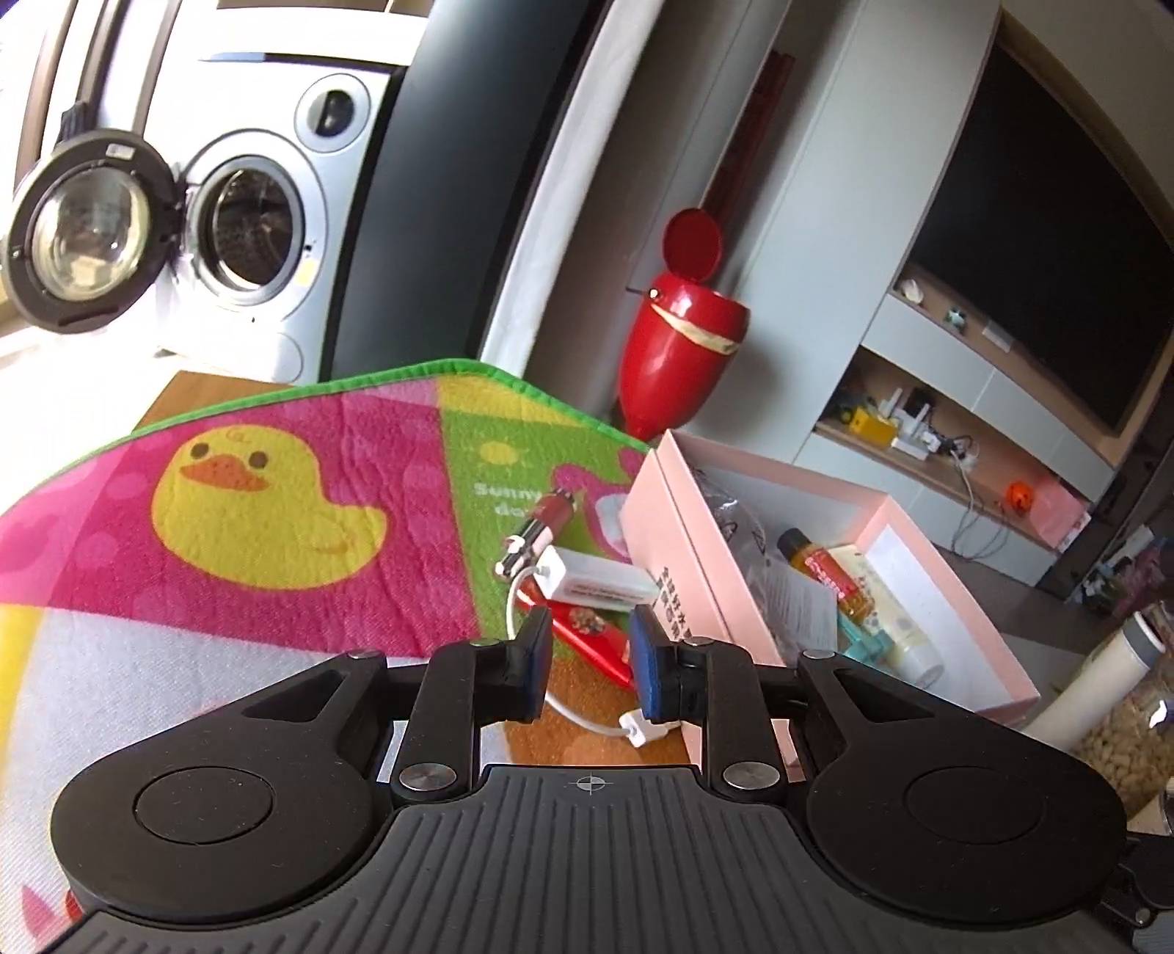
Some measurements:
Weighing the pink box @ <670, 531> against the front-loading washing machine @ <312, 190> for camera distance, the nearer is the pink box.
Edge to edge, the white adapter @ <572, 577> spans 1.0in.
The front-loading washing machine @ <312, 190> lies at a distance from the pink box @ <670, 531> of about 45.5in.
